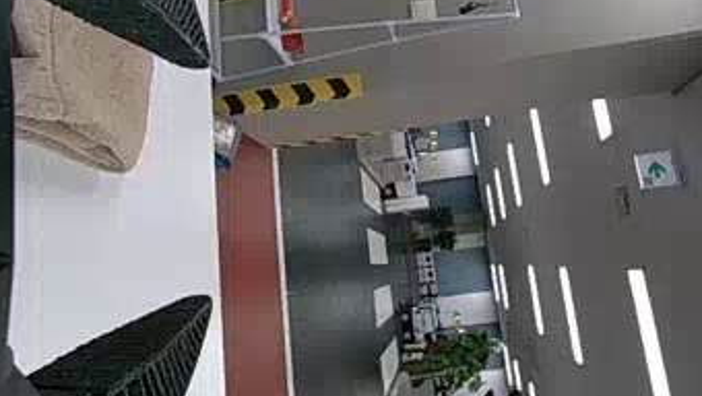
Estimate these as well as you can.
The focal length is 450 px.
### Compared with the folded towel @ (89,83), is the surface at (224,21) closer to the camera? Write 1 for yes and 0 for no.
0

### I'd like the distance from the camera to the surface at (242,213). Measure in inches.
107.7 inches

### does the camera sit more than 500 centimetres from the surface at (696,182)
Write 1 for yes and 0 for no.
0

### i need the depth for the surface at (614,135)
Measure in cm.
365.6 centimetres

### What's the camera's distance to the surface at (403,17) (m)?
2.232 metres

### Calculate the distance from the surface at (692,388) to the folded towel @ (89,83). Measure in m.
3.944 metres

